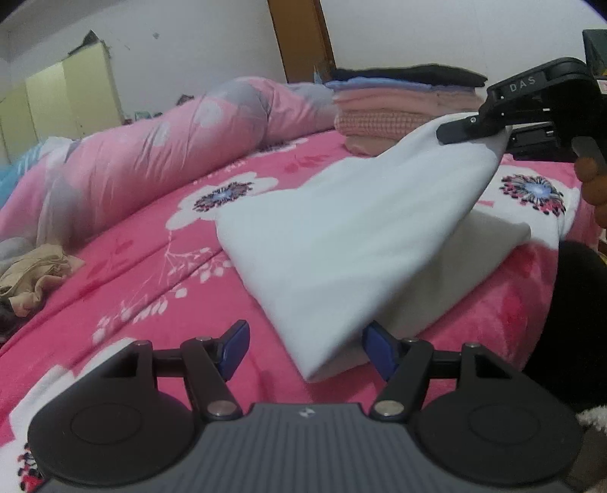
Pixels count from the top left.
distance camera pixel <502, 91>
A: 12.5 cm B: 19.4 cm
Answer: A
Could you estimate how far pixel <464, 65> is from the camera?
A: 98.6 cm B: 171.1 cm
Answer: A
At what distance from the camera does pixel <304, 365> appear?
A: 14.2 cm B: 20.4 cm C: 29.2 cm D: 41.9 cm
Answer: A
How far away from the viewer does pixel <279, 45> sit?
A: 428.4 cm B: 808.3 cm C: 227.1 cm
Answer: C
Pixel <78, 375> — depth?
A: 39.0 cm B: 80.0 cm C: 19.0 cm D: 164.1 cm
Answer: C
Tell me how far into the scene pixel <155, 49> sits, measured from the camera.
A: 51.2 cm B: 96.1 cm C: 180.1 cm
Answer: C
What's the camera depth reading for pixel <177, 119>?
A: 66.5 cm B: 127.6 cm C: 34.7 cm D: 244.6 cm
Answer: A
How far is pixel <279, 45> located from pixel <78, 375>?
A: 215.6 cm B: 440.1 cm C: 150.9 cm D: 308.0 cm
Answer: D
